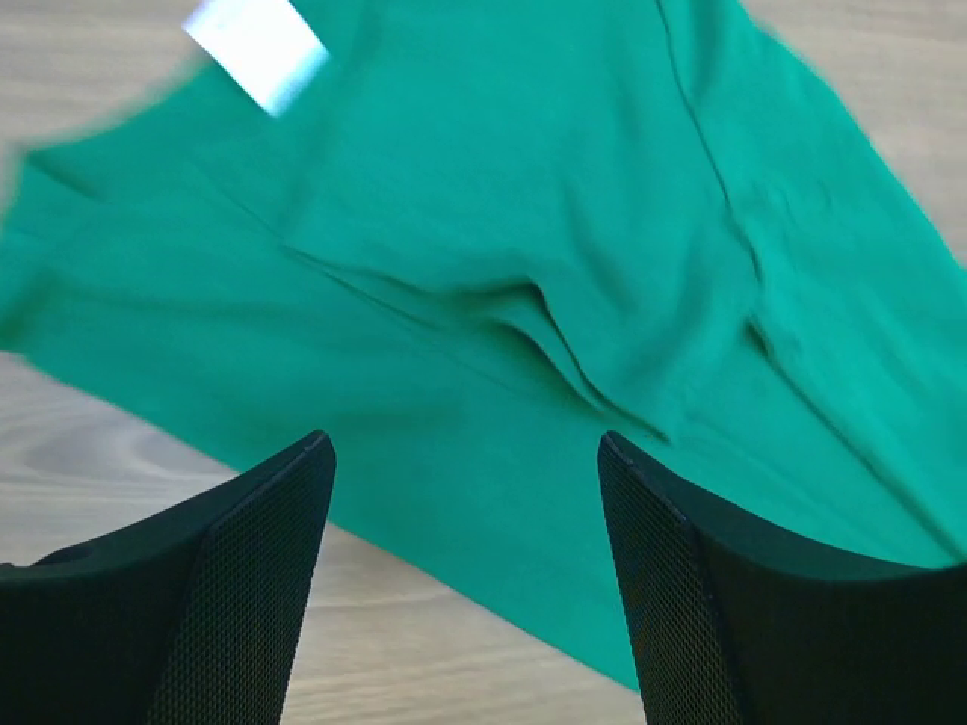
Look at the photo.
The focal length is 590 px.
### If the gripper's lateral error is its position minus the small white neck label at column 263, row 44's, with rightward positive in the camera view, is that error positive or negative?
positive

### Suppose the lens faces south horizontally: is the small white neck label at column 263, row 44 more to the west or east of the image centre?
east

